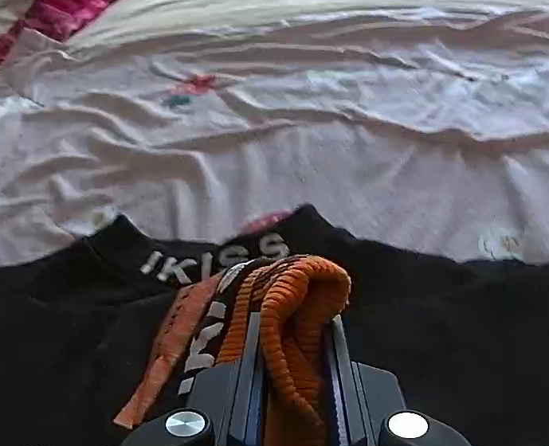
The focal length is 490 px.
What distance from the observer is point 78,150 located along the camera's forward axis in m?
0.453

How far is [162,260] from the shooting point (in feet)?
0.993

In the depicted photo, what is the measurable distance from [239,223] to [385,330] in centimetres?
14.8

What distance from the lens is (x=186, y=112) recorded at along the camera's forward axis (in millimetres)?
471

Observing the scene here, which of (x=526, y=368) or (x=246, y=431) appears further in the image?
(x=526, y=368)

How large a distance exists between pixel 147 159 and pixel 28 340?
7.82 inches

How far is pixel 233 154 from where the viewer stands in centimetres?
39.4

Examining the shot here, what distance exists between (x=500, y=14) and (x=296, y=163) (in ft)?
1.057

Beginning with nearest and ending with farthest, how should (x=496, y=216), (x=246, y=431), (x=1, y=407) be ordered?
(x=246, y=431) → (x=1, y=407) → (x=496, y=216)

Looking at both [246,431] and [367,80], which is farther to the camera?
[367,80]

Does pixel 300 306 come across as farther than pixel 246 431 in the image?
Yes

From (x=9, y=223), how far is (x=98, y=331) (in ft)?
0.657

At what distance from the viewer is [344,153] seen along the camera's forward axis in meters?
0.364

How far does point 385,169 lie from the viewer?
1.120ft

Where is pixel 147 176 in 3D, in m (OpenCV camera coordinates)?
(-0.105, -0.038, 0.394)

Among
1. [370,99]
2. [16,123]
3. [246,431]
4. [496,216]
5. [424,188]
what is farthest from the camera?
[16,123]

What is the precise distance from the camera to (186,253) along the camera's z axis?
1.000 feet

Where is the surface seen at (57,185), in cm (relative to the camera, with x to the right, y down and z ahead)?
(-19.7, -3.2, 41.2)

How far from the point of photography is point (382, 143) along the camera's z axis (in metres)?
0.361

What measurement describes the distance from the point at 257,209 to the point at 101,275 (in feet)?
0.382

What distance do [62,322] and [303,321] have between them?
205 millimetres

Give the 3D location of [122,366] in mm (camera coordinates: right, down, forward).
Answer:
(-72, 68, 216)

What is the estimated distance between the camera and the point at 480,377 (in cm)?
18.7
